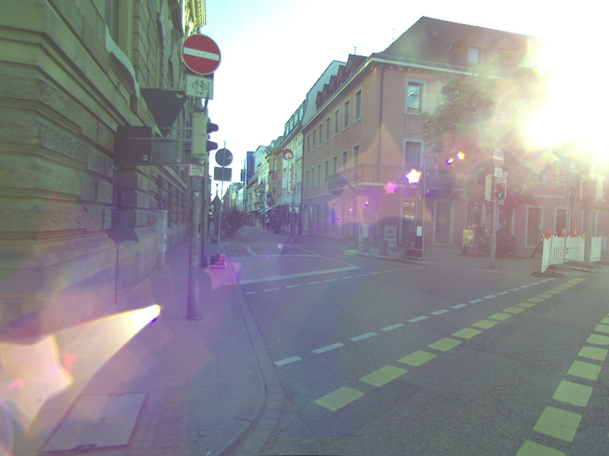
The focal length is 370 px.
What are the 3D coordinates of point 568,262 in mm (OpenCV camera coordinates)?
(8994, 1110, 12684)

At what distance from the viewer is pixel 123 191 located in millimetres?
7896

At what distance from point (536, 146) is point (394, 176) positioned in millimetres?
9905

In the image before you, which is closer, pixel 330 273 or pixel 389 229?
pixel 330 273

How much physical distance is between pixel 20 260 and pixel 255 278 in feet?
22.3

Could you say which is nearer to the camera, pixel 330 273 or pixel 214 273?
pixel 214 273

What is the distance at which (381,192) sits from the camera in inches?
928

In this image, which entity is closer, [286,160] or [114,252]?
[114,252]

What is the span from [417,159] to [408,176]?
122cm

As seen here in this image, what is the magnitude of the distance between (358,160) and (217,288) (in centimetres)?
1857

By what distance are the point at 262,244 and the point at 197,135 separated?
1789cm

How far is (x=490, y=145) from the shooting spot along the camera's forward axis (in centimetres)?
1521

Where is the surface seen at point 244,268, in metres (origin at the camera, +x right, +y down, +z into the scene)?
(-1.93, 1.27, 12.12)

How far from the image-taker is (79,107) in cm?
476

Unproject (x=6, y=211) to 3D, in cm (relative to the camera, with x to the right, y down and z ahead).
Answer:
(-268, -15, 339)

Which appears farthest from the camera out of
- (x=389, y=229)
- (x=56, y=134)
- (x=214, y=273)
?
(x=389, y=229)

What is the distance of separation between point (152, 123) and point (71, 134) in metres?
1.44

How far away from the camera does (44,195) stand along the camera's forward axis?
3.89m

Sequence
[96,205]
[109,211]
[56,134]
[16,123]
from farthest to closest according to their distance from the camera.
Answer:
[109,211] → [96,205] → [56,134] → [16,123]

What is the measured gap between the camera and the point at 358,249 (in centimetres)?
2037

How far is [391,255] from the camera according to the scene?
16.3 meters

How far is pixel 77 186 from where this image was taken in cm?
464

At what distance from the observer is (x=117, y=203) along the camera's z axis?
788 centimetres
